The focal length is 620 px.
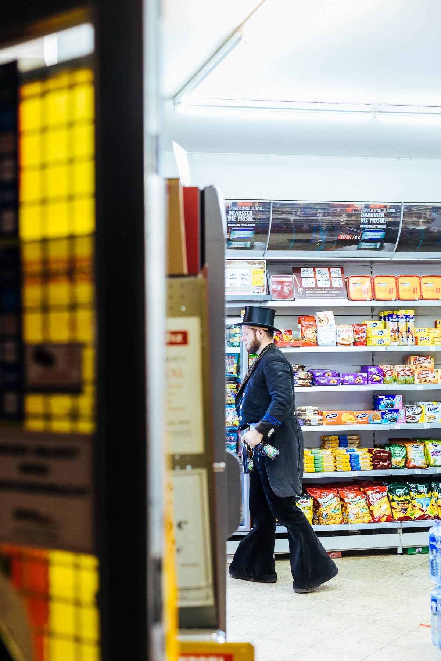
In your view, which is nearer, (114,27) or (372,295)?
(114,27)

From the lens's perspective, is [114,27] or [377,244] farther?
[377,244]

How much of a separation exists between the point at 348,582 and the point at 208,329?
14.1 ft

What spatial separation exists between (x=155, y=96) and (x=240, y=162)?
18.8 ft

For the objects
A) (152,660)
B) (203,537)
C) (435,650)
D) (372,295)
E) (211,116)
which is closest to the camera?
(152,660)

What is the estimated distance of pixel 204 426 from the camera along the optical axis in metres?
0.96

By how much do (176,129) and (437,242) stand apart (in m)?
2.70

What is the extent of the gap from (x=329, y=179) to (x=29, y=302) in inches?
233

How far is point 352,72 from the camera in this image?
4320 mm

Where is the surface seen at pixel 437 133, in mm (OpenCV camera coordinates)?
(1911, -1733, 5496)

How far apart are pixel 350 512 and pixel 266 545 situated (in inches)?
42.0

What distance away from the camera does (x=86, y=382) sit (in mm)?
478

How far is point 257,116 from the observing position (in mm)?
4945

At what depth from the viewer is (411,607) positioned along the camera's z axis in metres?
4.26

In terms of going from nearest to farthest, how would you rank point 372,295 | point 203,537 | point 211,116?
point 203,537, point 211,116, point 372,295

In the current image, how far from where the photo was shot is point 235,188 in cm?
598

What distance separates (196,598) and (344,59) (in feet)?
12.8

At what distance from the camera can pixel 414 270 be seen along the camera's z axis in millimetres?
6422

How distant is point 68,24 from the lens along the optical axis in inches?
19.5

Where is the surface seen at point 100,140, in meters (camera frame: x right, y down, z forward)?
(-0.09, -0.14, 0.47)

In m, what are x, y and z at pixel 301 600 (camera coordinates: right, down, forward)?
(0.57, 1.92, 4.44)

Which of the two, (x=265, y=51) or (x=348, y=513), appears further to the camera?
(x=348, y=513)

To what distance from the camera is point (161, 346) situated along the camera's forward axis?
463 millimetres
